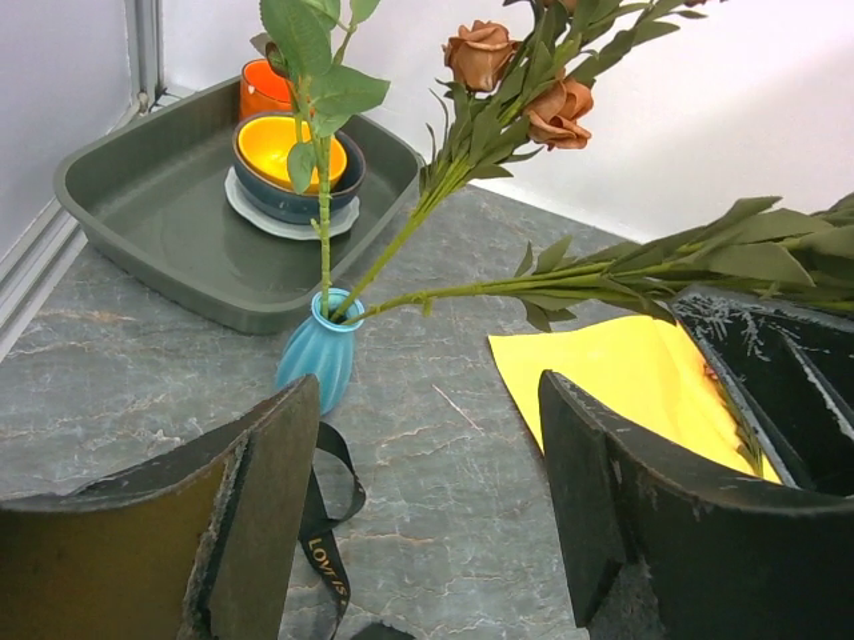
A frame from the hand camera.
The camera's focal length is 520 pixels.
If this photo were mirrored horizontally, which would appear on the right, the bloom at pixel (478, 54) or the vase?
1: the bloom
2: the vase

2

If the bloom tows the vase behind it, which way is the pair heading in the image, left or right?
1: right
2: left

1

